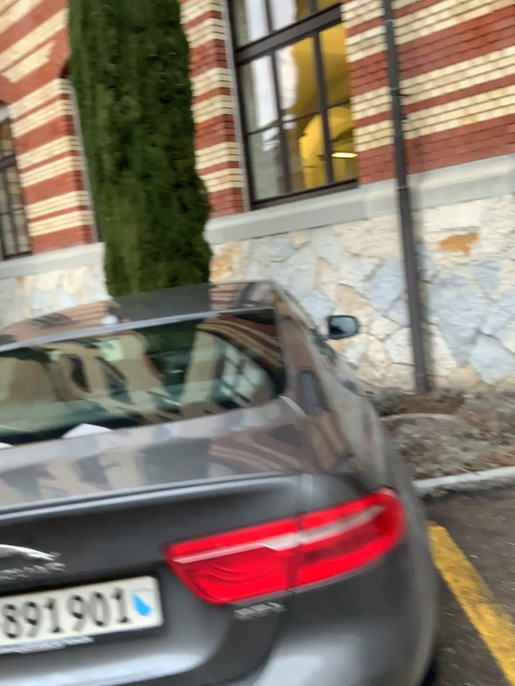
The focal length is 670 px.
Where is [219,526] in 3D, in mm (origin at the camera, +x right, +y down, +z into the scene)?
(-75, 365, 1320)

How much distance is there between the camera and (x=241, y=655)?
1.35 m

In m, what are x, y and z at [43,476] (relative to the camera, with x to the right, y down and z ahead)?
(-0.44, 0.28, 1.38)

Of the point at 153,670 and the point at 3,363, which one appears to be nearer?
the point at 153,670

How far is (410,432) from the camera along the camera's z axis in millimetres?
4179

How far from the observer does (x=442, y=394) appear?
15.5 feet

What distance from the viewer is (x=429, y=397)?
184 inches

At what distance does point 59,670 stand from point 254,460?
1.93 ft

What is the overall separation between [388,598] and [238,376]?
78 cm

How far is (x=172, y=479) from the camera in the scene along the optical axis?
4.48 feet

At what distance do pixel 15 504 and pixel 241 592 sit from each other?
48 cm

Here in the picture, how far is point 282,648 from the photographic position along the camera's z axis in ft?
4.43

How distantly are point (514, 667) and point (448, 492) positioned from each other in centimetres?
153

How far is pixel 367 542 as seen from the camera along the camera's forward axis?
1423 millimetres

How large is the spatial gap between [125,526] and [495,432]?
3.31m

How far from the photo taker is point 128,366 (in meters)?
2.07

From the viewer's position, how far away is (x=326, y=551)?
137 cm

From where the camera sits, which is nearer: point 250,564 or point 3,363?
point 250,564

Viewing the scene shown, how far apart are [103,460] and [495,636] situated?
1.69 metres

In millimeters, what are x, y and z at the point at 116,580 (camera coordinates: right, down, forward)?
(-292, 488, 1366)
